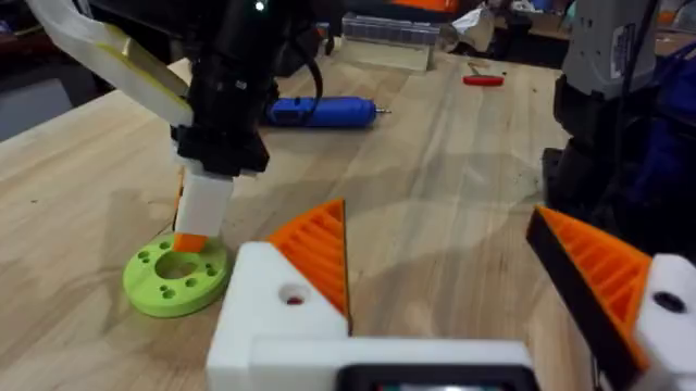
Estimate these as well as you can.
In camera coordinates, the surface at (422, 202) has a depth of 47.0 cm.
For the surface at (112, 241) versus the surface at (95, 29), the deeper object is the surface at (112, 241).
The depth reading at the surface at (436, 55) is 90.7 cm.
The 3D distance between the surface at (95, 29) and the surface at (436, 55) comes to 77.1 cm.
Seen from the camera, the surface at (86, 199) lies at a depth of 45.1 cm.
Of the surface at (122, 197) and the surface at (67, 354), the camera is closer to the surface at (67, 354).
